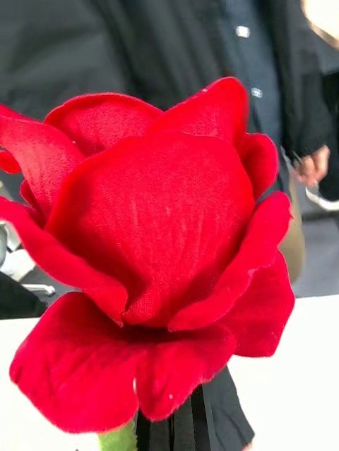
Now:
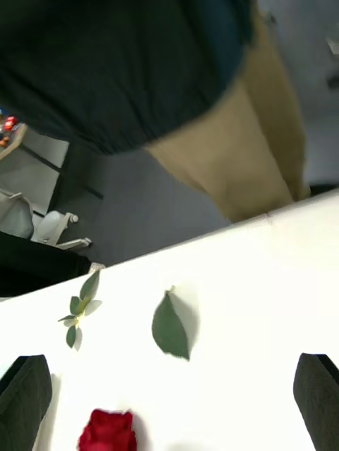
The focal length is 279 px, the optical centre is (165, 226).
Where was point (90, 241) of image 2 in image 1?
[54, 290]
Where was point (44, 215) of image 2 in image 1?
[11, 251]
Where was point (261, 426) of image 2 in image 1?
out of view
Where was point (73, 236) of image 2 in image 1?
[35, 280]
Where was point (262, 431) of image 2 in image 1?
out of view
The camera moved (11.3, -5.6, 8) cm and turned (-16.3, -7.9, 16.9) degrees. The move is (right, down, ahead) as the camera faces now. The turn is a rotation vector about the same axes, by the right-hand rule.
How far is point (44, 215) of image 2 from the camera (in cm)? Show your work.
In image 1: (11, 251)
Lens distortion: small
Without the rotation = (11, 251) rotated by (16.3, 7.9, -16.9) degrees = (60, 209)
Disparity in x = 60 - 44 = 16 px
Pixels from centre = 60 - 165 = -105 px
Depth = (focal length × move right - pixels from centre × move ahead) / disparity = (279 × 11.3 - (-105) × 8) / 16 = (3152.7 - (-840)) / 16 = 3992.7 / 16 = 249.5 cm
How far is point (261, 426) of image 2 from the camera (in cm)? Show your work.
In image 1: out of view, so can't triangulate
Estimated depth ≈ 29.8 cm
